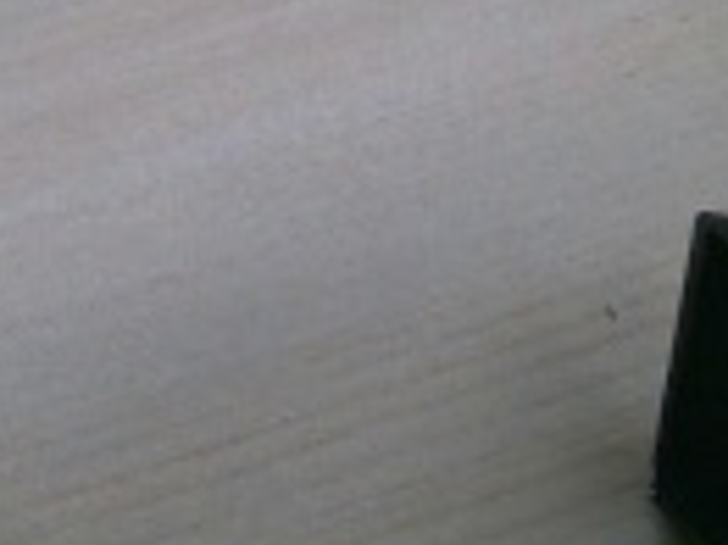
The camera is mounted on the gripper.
Query: which is nearer, the spot at 486,63 or the spot at 202,542
Result: spot at 202,542
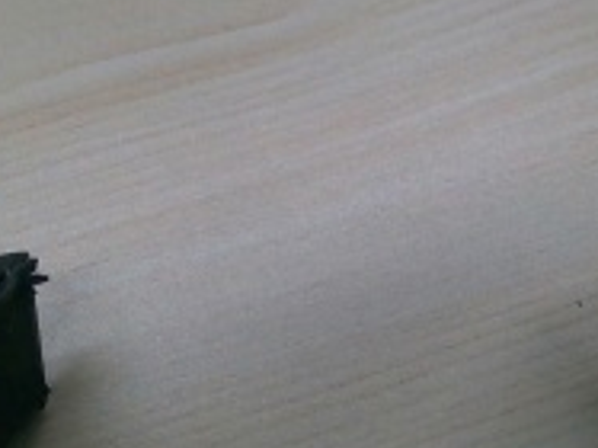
Query: which is nearer, the spot at 273,443 or the spot at 394,4
Result: spot at 273,443
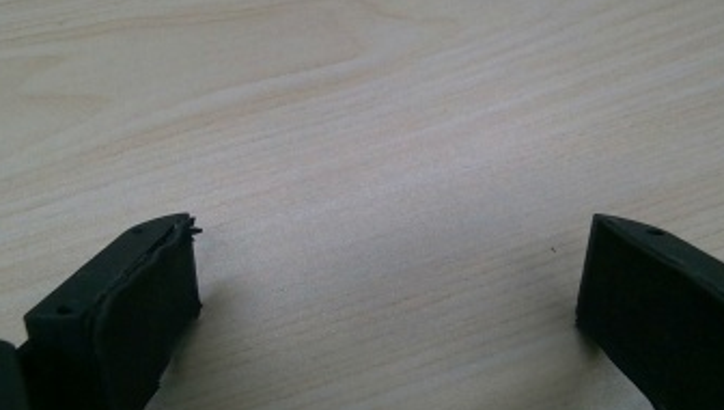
Query: which is nearer, the spot at 462,96 or the spot at 302,309
Result: spot at 302,309
